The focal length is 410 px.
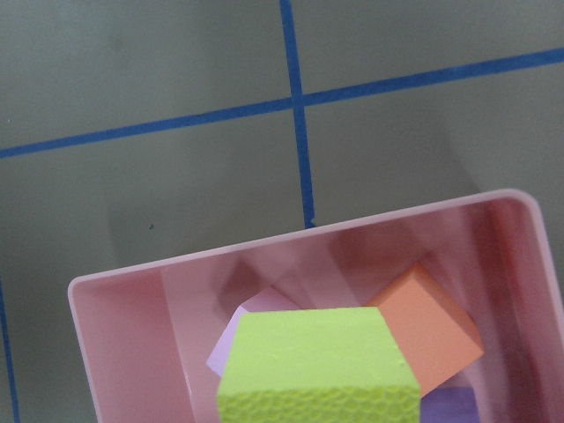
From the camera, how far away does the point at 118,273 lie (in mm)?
332

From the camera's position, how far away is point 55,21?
0.42 m

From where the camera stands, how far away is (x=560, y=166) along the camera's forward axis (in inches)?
10.99

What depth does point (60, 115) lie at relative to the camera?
1.396 ft

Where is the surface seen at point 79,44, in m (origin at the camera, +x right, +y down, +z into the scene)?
(-0.204, -0.167, 0.409)

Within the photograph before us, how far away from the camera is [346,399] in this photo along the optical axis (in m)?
0.09

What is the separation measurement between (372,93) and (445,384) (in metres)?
0.23

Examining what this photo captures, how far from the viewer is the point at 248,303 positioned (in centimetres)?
33.7

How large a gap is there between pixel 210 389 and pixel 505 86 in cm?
35.8

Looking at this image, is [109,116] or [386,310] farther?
[109,116]

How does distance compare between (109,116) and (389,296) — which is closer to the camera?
(389,296)

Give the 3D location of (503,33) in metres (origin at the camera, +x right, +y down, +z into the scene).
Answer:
(0.155, -0.124, 0.284)

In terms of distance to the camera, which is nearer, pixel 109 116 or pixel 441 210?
pixel 441 210

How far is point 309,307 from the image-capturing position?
1.136 ft

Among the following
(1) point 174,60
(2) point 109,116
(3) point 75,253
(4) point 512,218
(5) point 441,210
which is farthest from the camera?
(3) point 75,253

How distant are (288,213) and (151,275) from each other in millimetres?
148

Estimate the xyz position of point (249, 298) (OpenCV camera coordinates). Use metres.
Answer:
(-0.029, 0.079, 0.364)

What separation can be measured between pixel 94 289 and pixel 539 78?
0.37 m

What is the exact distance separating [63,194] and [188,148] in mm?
161

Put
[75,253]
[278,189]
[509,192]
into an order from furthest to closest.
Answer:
[75,253], [278,189], [509,192]

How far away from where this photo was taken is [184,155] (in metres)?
0.38

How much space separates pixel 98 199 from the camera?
0.42 meters

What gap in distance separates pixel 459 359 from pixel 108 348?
0.26 meters
